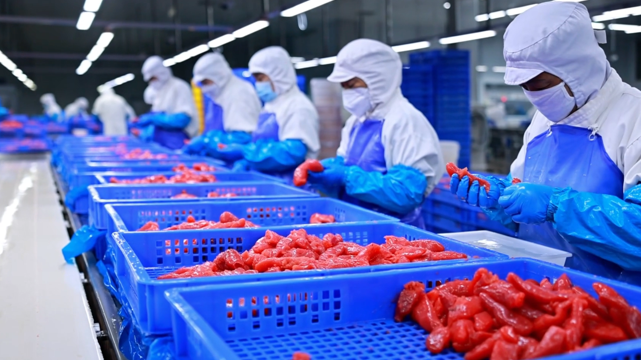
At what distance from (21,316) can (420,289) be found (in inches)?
51.9

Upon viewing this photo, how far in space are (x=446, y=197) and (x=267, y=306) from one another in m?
3.35

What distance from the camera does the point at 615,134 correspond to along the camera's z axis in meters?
2.04

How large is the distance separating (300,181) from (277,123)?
70.2 inches

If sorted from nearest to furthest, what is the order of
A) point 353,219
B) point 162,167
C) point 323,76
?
1. point 353,219
2. point 162,167
3. point 323,76

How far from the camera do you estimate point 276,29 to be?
1996 centimetres

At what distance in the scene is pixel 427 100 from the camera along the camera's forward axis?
8.33 meters

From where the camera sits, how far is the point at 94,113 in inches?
650

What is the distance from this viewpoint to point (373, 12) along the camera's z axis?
51.7ft

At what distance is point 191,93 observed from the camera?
28.3ft

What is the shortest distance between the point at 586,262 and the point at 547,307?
907 mm

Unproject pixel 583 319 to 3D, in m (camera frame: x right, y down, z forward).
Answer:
(0.57, 0.30, 1.30)

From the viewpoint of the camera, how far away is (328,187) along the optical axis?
11.6ft

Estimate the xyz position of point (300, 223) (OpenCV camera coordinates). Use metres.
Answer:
(-0.10, 0.22, 2.94)

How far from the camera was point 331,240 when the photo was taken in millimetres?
2165

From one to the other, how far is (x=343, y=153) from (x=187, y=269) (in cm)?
208

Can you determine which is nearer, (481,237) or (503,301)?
(503,301)

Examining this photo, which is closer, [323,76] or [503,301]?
[503,301]

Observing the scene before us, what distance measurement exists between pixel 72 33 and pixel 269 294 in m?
19.4

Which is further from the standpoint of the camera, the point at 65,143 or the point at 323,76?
the point at 323,76

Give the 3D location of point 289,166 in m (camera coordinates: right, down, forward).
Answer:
(-0.24, -0.11, 4.66)

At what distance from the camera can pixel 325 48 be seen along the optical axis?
12723mm

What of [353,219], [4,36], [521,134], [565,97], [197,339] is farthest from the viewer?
[4,36]
